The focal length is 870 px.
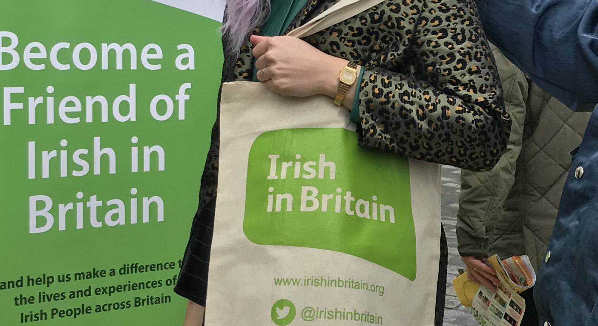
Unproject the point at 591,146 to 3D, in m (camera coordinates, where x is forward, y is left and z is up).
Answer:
(1.55, -0.53, 0.03)

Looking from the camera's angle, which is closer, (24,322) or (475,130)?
(475,130)

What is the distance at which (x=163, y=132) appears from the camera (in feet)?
9.16

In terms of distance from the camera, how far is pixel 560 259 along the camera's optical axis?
5.21ft

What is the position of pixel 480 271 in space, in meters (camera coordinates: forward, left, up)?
(3.28, -0.68, -0.41)

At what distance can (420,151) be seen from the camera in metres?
1.67

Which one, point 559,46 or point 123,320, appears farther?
point 123,320

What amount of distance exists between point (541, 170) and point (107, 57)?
1.63 metres

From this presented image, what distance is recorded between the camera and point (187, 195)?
9.39 feet

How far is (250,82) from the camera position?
5.66 feet

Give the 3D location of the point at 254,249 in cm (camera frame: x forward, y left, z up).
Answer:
(168, 8, -16)

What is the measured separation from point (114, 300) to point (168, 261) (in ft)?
0.67

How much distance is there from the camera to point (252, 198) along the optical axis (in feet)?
5.56

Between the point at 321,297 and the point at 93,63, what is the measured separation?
4.32 ft

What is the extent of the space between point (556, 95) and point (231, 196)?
801 mm

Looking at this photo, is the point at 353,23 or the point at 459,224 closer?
the point at 353,23

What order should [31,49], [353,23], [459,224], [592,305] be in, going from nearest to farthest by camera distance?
1. [592,305]
2. [353,23]
3. [31,49]
4. [459,224]

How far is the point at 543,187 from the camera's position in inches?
127

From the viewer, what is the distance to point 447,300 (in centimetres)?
562

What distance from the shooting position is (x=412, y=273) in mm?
1681

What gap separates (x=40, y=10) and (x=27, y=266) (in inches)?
29.1

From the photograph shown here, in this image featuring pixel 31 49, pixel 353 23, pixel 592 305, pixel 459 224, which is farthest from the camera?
pixel 459 224

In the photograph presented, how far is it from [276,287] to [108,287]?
1.23 metres
